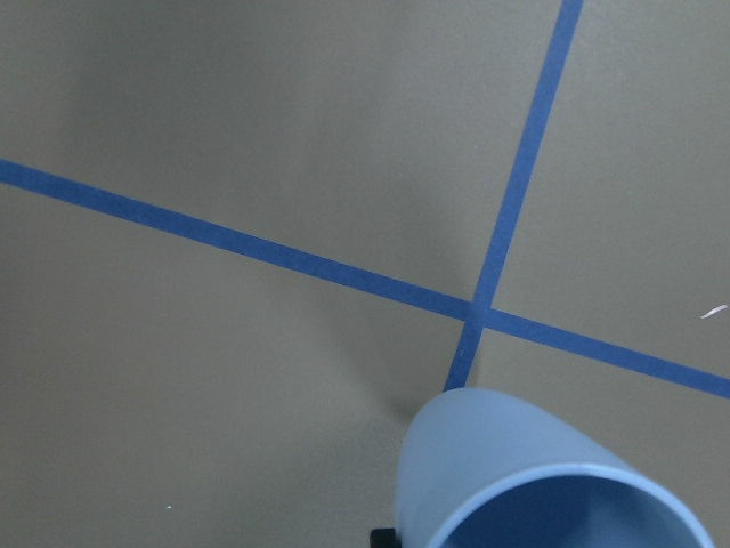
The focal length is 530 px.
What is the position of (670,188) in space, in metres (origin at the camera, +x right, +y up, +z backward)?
(0.151, 0.044, -0.262)

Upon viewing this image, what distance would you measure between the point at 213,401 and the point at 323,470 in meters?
0.063

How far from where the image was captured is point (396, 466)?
0.861ft

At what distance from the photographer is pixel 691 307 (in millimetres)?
270

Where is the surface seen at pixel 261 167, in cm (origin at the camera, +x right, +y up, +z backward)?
(-4.7, 5.0, -24.3)

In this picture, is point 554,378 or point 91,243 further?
point 554,378

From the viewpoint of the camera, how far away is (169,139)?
237 millimetres

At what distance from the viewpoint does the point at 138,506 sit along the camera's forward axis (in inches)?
10.00

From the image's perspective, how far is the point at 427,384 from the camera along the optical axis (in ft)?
0.856

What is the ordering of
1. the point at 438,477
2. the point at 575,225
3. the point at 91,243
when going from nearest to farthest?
the point at 438,477
the point at 91,243
the point at 575,225

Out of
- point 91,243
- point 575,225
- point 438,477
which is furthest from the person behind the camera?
point 575,225

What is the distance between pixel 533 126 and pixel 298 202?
4.61 inches

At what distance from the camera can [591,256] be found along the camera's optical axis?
0.859 feet

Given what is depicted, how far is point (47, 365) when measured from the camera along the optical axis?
0.797 ft

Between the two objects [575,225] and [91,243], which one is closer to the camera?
[91,243]

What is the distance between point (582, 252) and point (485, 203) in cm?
5.5

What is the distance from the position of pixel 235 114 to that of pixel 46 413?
0.536ft

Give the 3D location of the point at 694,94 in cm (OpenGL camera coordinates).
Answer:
(16.0, 8.9, -25.8)

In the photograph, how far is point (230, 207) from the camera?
243mm

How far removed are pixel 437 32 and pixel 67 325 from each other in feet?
0.708

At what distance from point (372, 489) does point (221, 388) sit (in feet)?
0.294

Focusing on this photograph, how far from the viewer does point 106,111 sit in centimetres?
23.4
